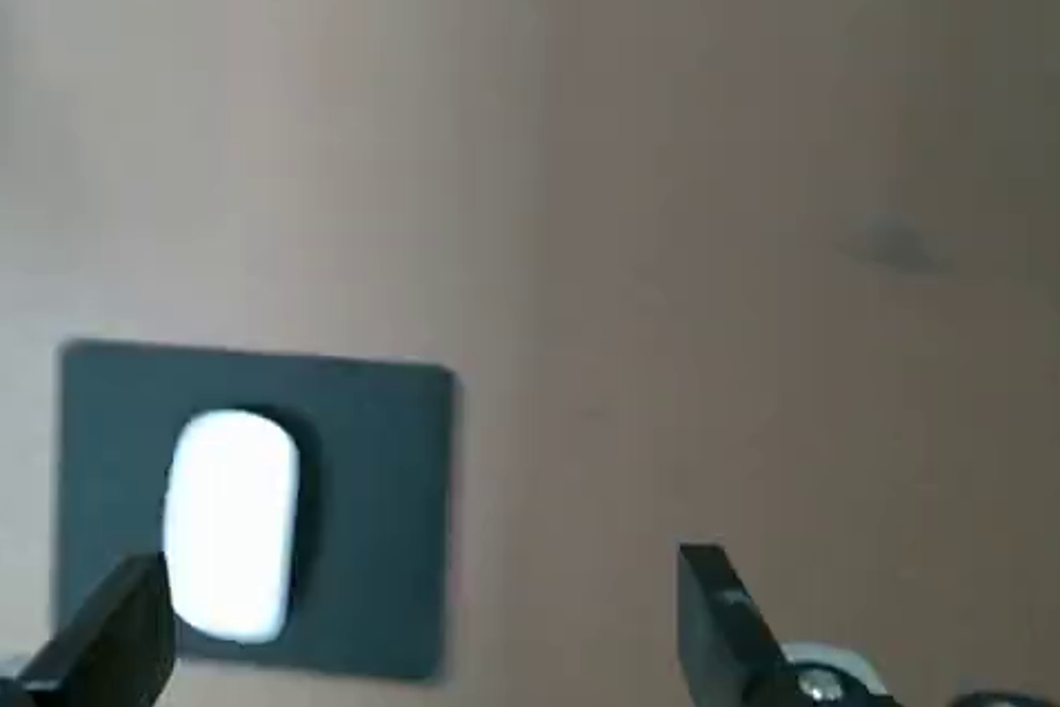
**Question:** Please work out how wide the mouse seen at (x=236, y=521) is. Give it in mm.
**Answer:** 68 mm

